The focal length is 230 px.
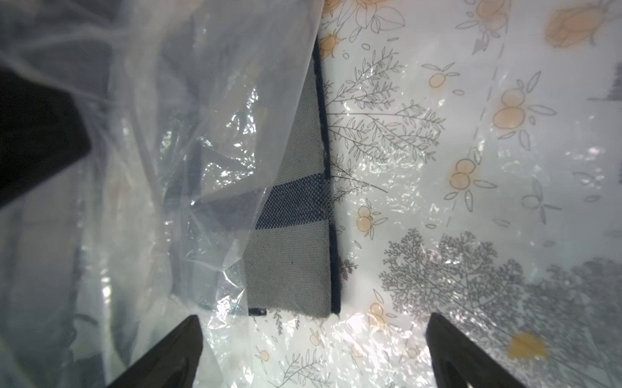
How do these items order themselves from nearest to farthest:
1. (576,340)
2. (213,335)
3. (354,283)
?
1. (576,340)
2. (354,283)
3. (213,335)

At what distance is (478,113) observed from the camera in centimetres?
12.8

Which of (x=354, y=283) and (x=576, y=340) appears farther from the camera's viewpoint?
(x=354, y=283)

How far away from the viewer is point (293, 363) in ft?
0.590

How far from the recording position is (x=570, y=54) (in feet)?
0.363

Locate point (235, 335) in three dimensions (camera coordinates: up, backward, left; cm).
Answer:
(-12.3, -21.2, 7.1)

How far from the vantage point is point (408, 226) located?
0.143 metres

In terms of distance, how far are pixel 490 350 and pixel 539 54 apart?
0.473 ft

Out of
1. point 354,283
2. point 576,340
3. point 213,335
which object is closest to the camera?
point 576,340

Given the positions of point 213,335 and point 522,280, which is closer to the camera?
point 522,280

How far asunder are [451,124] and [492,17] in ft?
0.188

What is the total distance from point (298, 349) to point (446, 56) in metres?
0.216

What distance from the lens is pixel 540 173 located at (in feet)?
0.372

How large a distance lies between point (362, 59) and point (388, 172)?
81 mm

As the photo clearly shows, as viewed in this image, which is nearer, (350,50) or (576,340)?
(576,340)

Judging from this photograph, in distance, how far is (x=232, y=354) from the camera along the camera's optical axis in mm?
214

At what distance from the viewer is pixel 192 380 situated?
0.296 feet

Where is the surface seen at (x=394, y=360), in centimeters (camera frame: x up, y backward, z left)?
(-9.7, -14.2, -5.2)

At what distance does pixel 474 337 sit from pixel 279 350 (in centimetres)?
14.0

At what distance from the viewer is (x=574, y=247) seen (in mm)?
105

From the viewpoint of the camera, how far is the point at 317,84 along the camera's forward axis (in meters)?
0.183

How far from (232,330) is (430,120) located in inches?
9.03

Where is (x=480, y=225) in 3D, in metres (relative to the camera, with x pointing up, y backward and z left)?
(-0.016, -0.124, -0.092)
